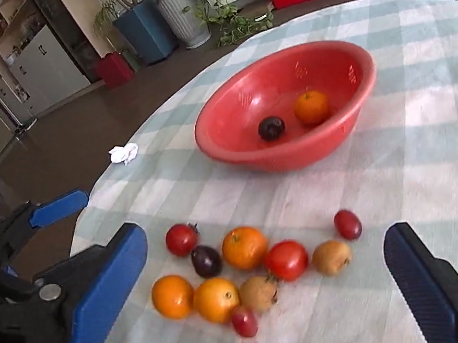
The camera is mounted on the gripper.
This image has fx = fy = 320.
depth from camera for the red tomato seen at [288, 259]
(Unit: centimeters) About 21.4cm.
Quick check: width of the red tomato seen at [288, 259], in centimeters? About 3.0cm.
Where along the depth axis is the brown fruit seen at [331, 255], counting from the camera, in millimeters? About 206mm.
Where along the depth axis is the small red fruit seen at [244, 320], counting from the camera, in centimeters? About 19.6cm.
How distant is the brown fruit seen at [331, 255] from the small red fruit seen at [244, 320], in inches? About 3.0in.
